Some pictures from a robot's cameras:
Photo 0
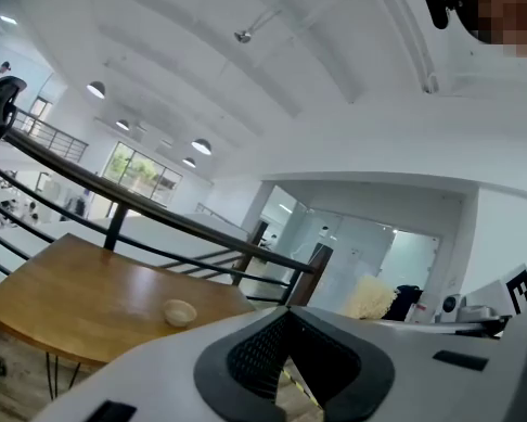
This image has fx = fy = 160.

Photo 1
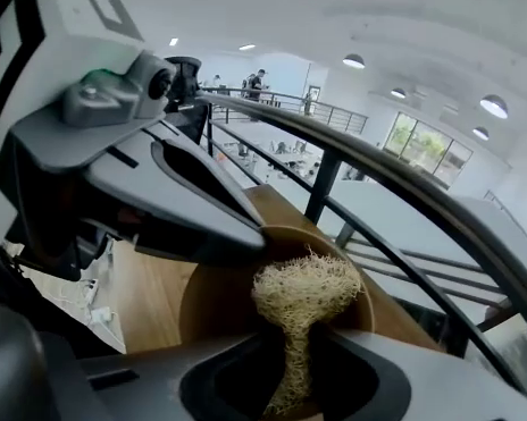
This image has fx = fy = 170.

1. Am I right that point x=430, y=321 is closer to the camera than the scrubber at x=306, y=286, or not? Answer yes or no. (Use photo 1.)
No.
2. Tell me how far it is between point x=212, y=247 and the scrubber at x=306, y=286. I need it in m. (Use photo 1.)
0.05 metres.
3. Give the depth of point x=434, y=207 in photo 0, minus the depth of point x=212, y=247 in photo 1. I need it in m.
2.02 metres.
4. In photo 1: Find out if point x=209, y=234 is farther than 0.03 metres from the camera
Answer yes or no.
Yes.
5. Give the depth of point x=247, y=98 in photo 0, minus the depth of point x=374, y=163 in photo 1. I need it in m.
3.17 metres.
